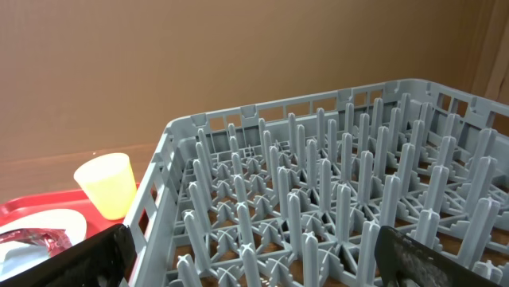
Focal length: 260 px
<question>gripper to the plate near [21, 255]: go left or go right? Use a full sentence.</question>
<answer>Relative to the end effector, the plate falls on the left.</answer>
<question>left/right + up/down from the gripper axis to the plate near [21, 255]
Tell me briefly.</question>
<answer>Move 11.9 inches to the left and 8.0 inches down.</answer>
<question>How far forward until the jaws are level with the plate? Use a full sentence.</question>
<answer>Depth-wise, along the approach, the plate lies in front of the fingers by 6.7 inches.</answer>
